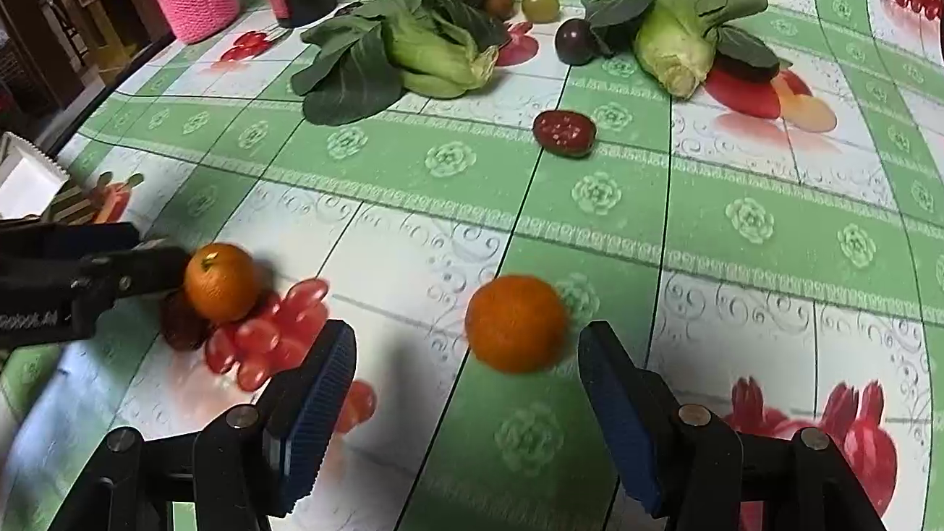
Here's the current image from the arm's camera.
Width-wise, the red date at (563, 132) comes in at 2.8 cm.
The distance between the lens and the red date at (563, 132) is 18.2 cm.
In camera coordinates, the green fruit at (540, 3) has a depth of 26.4 cm.
